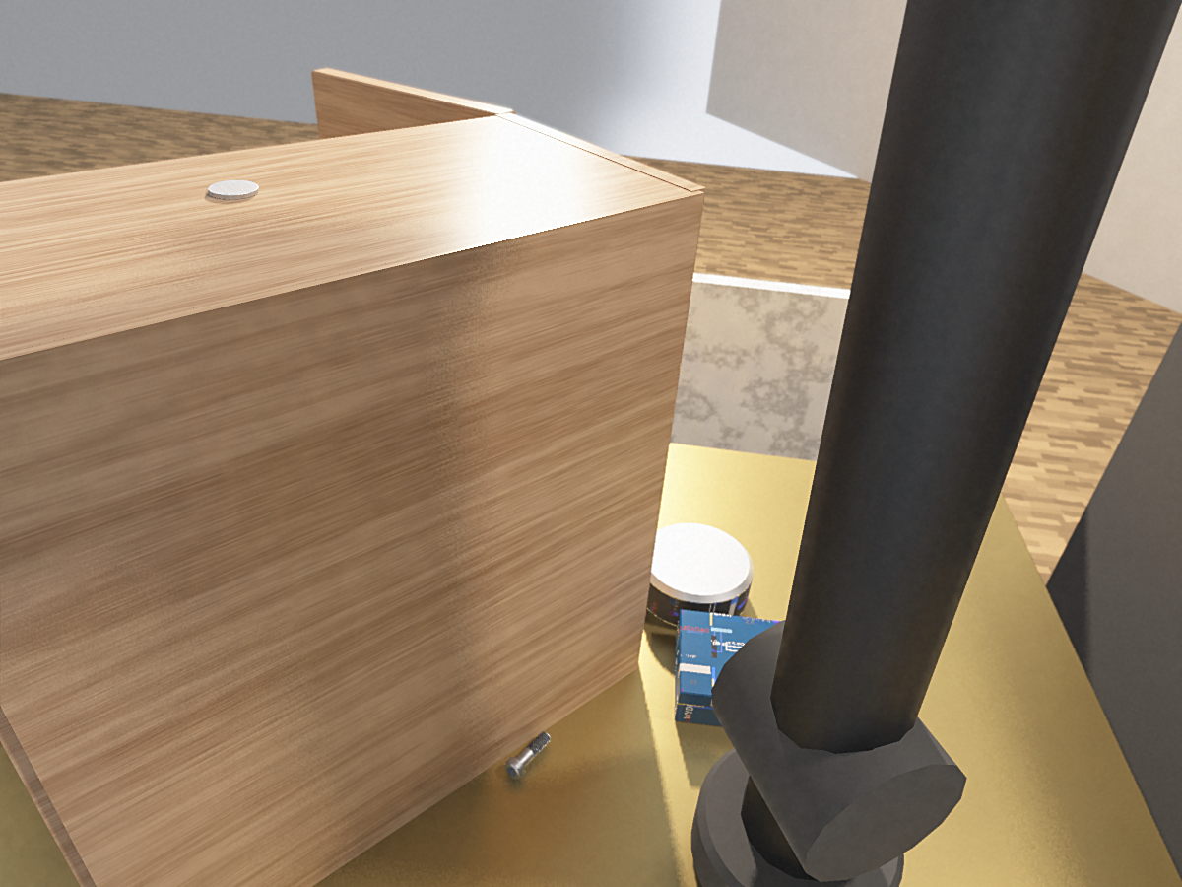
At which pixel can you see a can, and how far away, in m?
[698,573], 0.597 m

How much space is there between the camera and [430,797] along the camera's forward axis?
1.542 ft

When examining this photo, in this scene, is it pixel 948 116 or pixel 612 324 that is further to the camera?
pixel 612 324

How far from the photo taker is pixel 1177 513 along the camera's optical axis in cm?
65.3

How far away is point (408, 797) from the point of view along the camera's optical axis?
45.5cm

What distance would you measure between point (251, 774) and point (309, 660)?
2.37 inches

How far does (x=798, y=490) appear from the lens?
2.445 ft

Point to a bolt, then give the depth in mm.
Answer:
(526, 756), 494 mm

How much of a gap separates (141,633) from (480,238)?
18.8cm

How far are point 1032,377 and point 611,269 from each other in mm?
177

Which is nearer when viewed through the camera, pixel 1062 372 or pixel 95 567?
pixel 95 567

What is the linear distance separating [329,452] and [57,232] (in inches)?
4.84

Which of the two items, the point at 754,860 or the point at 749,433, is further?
the point at 749,433

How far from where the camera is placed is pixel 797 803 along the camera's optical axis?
1.192ft

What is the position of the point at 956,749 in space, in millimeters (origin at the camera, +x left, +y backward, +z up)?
(-233, -529, -195)

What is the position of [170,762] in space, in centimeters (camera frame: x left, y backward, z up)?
(16.7, -33.0, -12.7)

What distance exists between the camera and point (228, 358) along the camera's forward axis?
0.266m

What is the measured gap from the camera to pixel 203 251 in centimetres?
29.1

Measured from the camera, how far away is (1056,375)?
2.822 m
